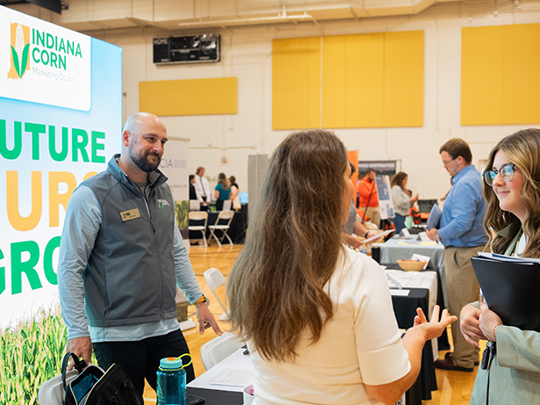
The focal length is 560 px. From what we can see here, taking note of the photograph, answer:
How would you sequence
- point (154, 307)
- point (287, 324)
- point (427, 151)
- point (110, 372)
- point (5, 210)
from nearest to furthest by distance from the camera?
point (287, 324) < point (110, 372) < point (154, 307) < point (5, 210) < point (427, 151)

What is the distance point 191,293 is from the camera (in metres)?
2.99

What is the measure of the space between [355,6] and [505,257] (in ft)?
40.0

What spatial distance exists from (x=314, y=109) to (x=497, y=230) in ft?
40.4

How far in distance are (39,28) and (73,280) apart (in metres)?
1.98

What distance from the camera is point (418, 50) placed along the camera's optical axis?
43.5ft

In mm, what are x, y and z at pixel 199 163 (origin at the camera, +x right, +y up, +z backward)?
(-1887, 1036, -15060)

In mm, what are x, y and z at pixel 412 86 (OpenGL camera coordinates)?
(3352, 2735, -13340)

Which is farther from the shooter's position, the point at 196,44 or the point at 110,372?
the point at 196,44

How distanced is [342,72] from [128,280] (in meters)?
11.9

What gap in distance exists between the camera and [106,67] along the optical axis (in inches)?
172

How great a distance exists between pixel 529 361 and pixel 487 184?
0.56 metres

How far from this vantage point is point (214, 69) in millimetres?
14676

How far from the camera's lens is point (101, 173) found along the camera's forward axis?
2.73m

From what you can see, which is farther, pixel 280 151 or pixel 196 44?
pixel 196 44

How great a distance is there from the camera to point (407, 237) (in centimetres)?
689

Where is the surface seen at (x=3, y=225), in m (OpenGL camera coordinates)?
(-1.57, -0.13, -3.29)

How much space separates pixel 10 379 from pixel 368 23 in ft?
40.2

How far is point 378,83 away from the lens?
44.4 ft

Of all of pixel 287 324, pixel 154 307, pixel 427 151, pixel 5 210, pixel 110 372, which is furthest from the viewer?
pixel 427 151

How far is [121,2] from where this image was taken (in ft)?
45.6

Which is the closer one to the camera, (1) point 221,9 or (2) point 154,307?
(2) point 154,307

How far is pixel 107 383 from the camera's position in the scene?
199cm
